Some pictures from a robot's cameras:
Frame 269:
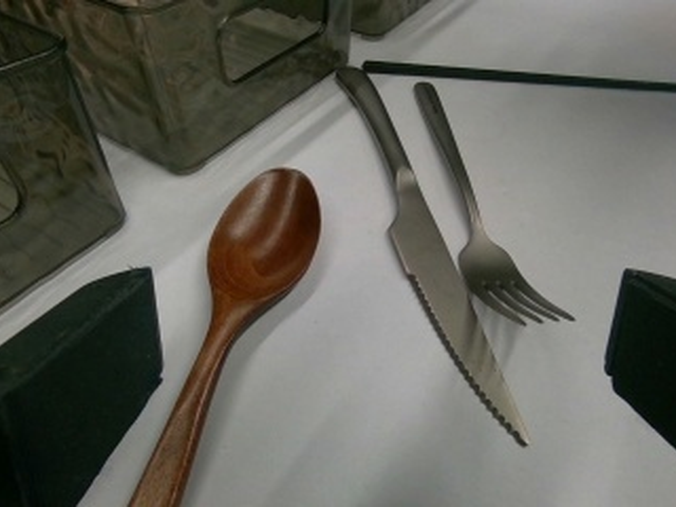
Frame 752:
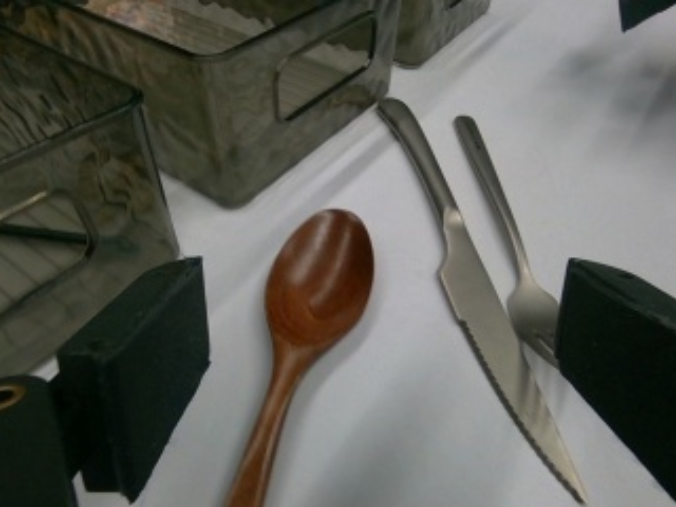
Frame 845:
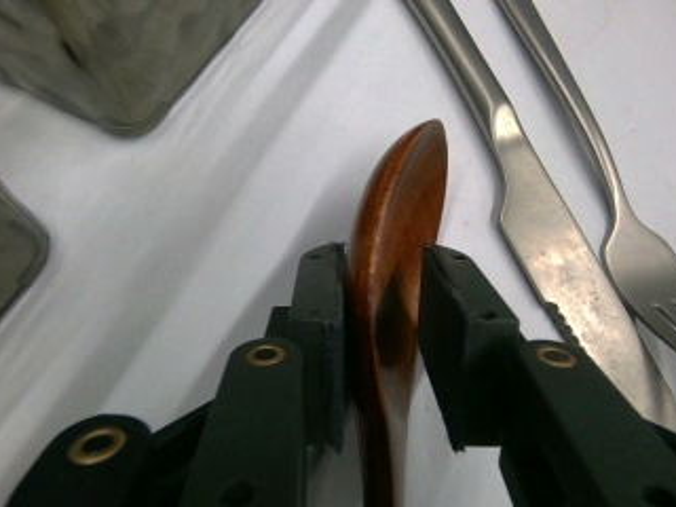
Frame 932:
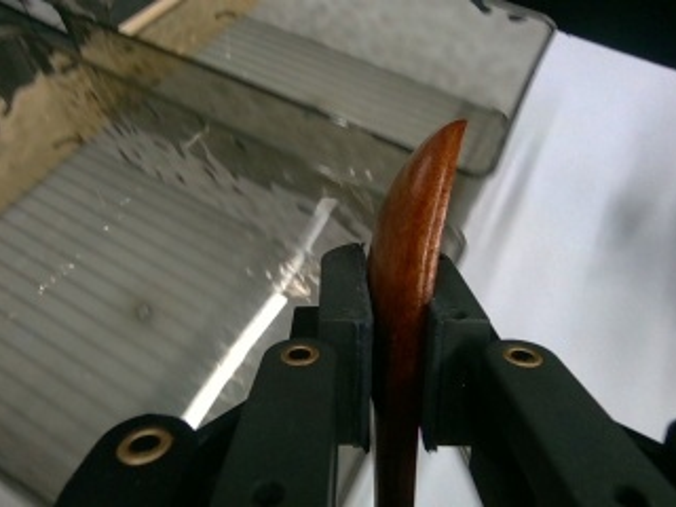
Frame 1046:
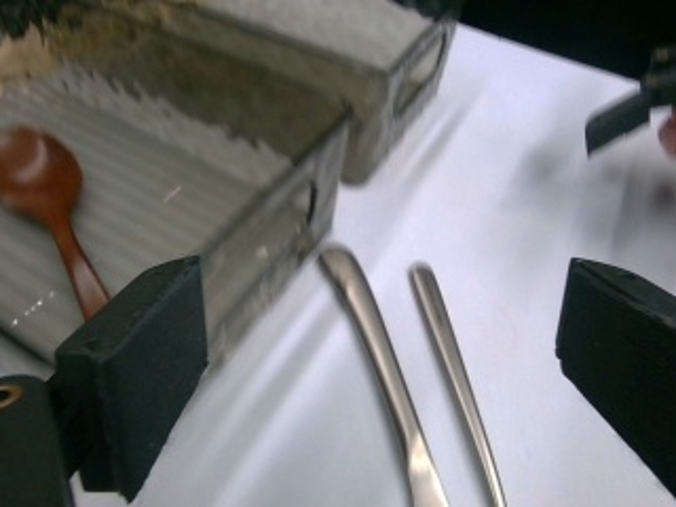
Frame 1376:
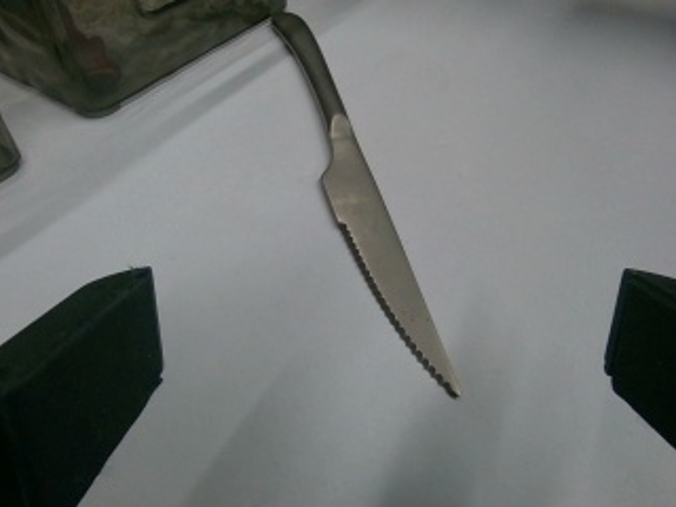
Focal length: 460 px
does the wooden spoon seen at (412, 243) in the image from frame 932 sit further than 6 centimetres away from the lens yes
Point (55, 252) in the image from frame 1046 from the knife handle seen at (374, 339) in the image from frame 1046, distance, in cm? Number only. 16.1
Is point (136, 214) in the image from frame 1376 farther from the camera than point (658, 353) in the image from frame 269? yes
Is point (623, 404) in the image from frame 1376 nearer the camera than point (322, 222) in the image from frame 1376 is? yes
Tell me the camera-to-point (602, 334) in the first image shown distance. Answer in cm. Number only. 17.2
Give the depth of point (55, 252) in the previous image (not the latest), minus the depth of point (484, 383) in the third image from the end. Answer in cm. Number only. 15.6
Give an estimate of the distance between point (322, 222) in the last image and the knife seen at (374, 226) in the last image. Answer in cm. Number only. 2.0
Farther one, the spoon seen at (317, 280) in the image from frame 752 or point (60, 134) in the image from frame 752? spoon seen at (317, 280) in the image from frame 752
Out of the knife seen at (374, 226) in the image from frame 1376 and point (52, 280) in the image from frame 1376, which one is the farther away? knife seen at (374, 226) in the image from frame 1376
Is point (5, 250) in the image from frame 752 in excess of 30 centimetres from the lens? no
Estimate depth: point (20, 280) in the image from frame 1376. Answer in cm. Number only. 14.5
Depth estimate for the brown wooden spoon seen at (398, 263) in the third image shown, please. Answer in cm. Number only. 8.6
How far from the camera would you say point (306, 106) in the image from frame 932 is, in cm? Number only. 22.3
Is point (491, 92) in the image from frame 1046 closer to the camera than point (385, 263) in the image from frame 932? no
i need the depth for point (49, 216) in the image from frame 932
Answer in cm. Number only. 26.8
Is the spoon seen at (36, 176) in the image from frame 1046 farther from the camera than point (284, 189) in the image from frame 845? yes
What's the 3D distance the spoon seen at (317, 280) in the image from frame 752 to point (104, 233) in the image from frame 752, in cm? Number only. 7.9
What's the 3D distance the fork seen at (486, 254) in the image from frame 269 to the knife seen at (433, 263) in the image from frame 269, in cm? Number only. 2.4
